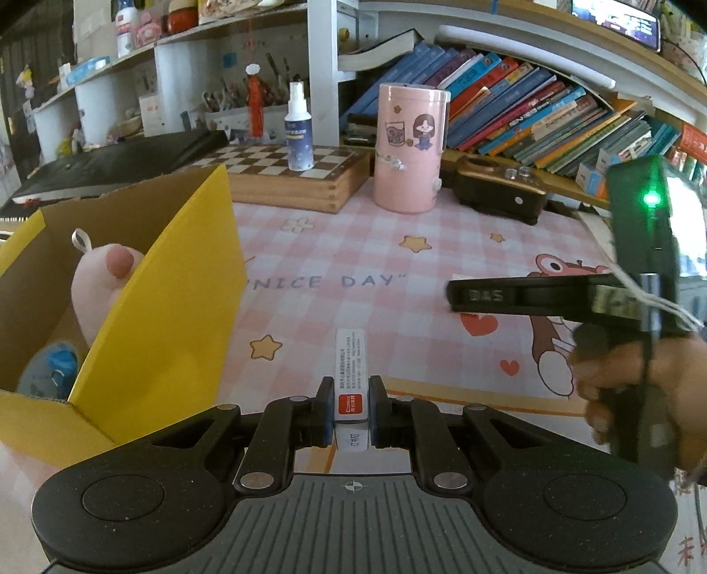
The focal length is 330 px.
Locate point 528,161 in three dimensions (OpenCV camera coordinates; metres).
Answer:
(0.303, -0.250, 0.484)

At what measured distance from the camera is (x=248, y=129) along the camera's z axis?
647 millimetres

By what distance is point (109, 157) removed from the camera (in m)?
0.558

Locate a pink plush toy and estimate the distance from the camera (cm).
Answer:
(103, 287), 16.5 cm

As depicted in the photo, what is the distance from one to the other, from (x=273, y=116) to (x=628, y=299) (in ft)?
2.256

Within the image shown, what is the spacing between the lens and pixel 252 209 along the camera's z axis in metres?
0.411

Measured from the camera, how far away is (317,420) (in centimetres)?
9.5

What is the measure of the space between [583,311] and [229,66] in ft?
3.088

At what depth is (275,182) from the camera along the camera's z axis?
392 mm

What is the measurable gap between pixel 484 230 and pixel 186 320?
346mm

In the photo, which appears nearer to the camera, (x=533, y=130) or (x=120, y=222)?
(x=120, y=222)

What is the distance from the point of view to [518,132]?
45.5cm

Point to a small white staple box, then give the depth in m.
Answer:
[351,375], 0.134 m

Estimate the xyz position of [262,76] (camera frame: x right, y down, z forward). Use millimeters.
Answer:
(-223, -547, 630)

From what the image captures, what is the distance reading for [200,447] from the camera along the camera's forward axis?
67 millimetres

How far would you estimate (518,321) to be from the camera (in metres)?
0.267

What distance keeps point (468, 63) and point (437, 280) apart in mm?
389

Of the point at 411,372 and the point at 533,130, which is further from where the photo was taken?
the point at 533,130

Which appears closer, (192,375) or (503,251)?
(192,375)

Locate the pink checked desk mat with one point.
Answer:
[353,264]
